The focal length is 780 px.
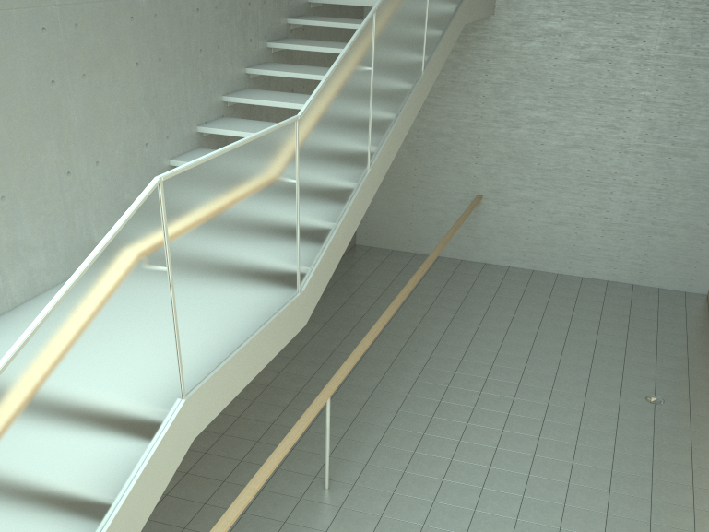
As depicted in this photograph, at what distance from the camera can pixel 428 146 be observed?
10913 millimetres

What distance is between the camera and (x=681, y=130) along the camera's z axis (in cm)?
991

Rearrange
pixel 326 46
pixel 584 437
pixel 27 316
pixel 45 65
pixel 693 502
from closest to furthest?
pixel 27 316
pixel 45 65
pixel 693 502
pixel 584 437
pixel 326 46

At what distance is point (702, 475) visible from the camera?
6.26 meters

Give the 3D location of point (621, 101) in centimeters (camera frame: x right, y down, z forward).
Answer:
(309, -179, 1005)

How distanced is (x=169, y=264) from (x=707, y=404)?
5.85 meters

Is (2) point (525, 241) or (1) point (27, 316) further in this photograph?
(2) point (525, 241)

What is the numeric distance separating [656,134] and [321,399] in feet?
20.8

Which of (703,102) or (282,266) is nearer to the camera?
(282,266)

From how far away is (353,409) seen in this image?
711 centimetres

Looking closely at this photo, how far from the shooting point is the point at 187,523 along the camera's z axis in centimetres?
542

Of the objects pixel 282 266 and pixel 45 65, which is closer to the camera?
pixel 282 266

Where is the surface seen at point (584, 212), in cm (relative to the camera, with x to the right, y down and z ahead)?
(289, -63, 1050)

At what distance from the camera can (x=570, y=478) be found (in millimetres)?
6157

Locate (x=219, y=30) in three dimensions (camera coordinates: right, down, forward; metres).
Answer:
(-1.08, -1.79, 7.24)

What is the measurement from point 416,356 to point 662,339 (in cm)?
287

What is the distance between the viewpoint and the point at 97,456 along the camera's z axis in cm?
313

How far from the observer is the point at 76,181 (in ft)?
18.0

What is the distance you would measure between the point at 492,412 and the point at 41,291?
3964 mm

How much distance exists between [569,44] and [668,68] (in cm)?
114

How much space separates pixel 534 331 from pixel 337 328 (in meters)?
2.20

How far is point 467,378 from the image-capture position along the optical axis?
25.6 feet

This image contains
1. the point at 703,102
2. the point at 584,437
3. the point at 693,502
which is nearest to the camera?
the point at 693,502
